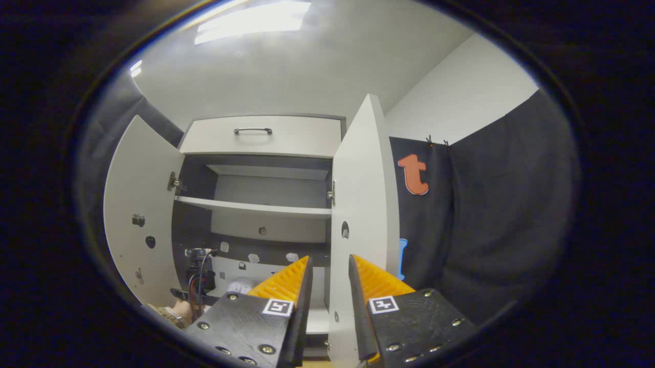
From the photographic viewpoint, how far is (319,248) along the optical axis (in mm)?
630

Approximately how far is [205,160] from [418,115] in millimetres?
1858

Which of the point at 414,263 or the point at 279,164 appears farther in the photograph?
the point at 414,263

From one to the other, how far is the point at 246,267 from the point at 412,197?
2.869 feet

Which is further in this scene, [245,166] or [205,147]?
[245,166]

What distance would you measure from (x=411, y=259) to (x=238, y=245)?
0.821 meters

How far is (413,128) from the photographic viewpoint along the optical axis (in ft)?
4.820

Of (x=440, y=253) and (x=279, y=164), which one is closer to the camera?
(x=279, y=164)

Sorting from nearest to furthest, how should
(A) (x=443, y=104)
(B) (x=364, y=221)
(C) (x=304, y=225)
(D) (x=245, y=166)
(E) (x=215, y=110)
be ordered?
(B) (x=364, y=221) → (D) (x=245, y=166) → (C) (x=304, y=225) → (A) (x=443, y=104) → (E) (x=215, y=110)

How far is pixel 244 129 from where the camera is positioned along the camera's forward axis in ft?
1.330

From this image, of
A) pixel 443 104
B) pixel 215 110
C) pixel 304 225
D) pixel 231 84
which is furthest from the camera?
pixel 215 110

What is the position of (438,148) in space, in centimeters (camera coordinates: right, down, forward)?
(74.4, -30.1, 90.1)

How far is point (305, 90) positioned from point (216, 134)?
162.1 centimetres

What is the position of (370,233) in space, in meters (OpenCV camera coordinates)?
(0.048, 0.059, 0.177)

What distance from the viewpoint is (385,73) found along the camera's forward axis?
4.396 ft

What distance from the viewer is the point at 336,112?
2.027 metres

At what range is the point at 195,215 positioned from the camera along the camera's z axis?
18.27 inches

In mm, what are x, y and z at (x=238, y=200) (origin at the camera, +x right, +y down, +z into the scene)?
(-375, 61, 614)

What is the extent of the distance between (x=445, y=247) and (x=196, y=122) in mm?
1354

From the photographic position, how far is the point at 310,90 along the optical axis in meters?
1.594

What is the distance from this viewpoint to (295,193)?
662mm

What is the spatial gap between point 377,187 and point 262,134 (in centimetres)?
39.2

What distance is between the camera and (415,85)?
1457 millimetres
